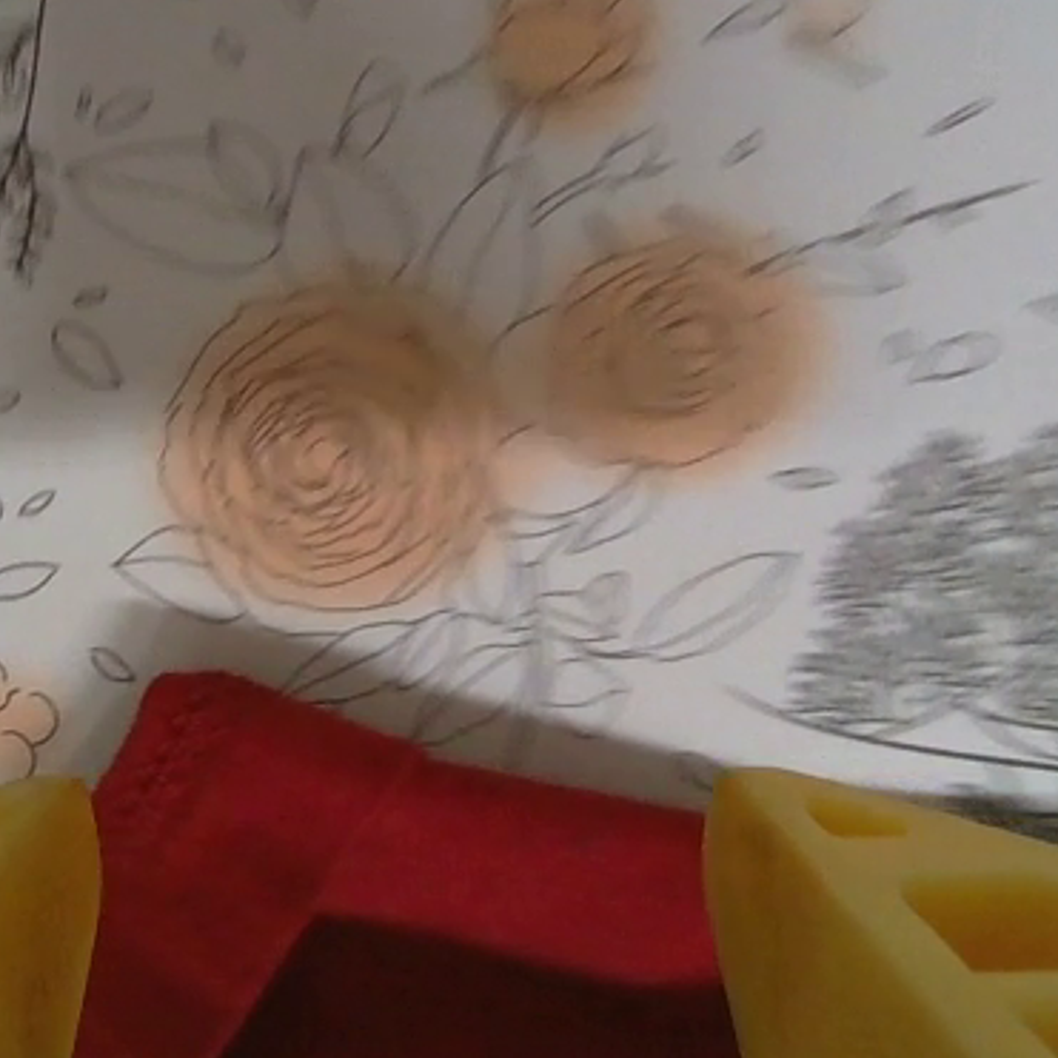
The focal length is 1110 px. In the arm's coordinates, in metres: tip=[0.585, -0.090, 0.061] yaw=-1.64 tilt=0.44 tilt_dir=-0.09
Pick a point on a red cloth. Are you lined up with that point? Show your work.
Red cloth: at (349, 913)
Going straight down, the gripper lands at: (397, 698)
Error right in the image ~ -0.006 m
Error up in the image ~ -0.024 m
Image right, in the arm's axes = (cos(yaw), sin(yaw)) = (cos(-1.64), sin(-1.64)) = (-0.069, -0.998)
Image up, in the arm's axes = (-sin(yaw), cos(yaw)) = (0.998, -0.069)
Move = error right * image right + error up * image up = -0.006 * (-0.069, -0.998) + (-0.024) * (0.998, -0.069) = (-0.024, 0.008) m
New position = tip + move = (0.585, -0.090) + (-0.024, 0.008) = (0.561, -0.082) m
Distance to move = sqrt((-0.024)**2 + 0.008**2) = 0.025 m
Lined up (within 0.02 m)? 0.025 >= 0.02, so no
